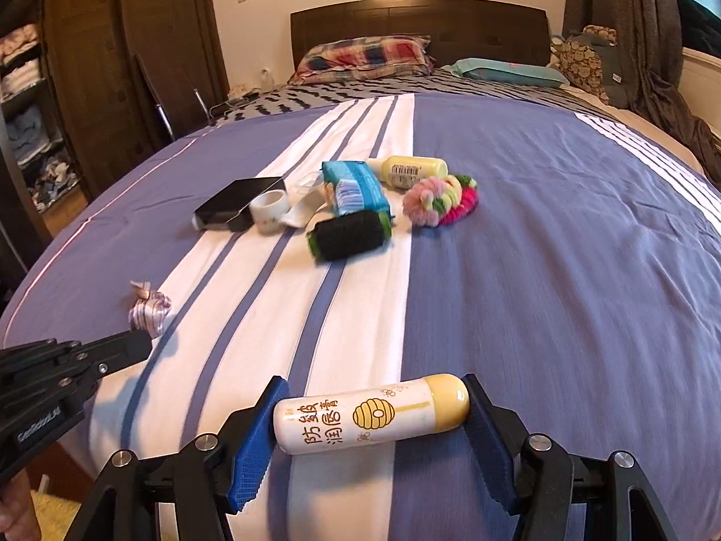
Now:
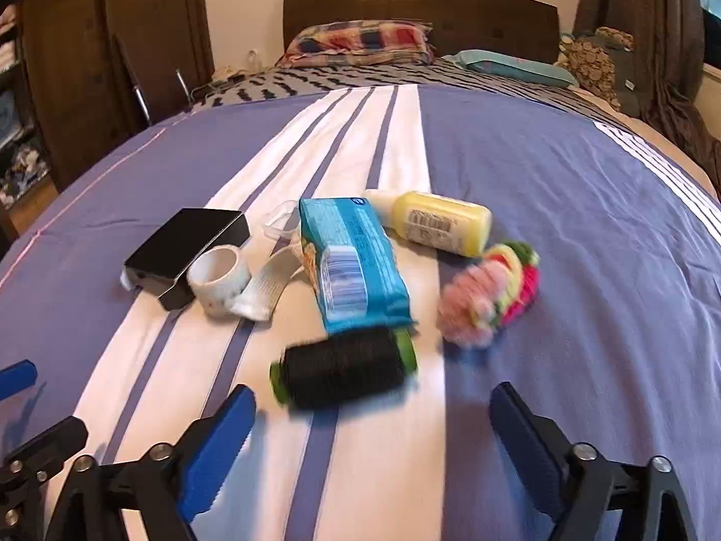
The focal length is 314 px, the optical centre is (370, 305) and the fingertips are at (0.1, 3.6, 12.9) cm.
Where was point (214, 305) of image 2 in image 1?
[267, 222]
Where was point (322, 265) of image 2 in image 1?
[337, 189]
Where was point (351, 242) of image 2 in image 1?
[354, 178]
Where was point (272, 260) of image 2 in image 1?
[304, 198]
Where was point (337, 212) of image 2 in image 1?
[346, 166]
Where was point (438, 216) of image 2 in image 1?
[410, 166]
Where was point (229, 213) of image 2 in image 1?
[273, 178]
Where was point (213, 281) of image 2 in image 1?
[268, 205]
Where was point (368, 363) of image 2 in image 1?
[361, 224]
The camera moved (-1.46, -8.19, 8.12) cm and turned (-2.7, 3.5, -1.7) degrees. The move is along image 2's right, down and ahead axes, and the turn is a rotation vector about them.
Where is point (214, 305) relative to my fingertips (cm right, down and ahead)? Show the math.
Same point in image 1: (267, 222)
Lens distortion: too large to triangulate
Estimated depth ≈ 15.5 cm
Right of the camera ≈ -8.4 cm
Down from the camera ≈ 0.0 cm
From the fingertips = (right, down, depth) - fingertips = (-8.4, 0.0, 15.5) - (0.1, 3.6, 12.9) = (-8.5, -3.6, 2.6) cm
If I closed now, would that point be between the fingertips? no
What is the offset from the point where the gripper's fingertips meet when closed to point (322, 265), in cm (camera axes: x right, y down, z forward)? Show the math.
Same point in image 1: (337, 189)
Lens distortion: too large to triangulate
Estimated depth ≈ 14.1 cm
Right of the camera = (x - centre x) · depth / focal length = (322 - 370) · 14.1 / 314 = -2.2 cm
Down from the camera = (y - centre y) · depth / focal length = (265 - 305) · 14.1 / 314 = -1.8 cm
From the fingertips = (right, down, depth) - fingertips = (-2.2, -1.8, 14.1) - (0.1, 3.6, 12.9) = (-2.3, -5.4, 1.2) cm
If I closed now, would that point be between the fingertips? no
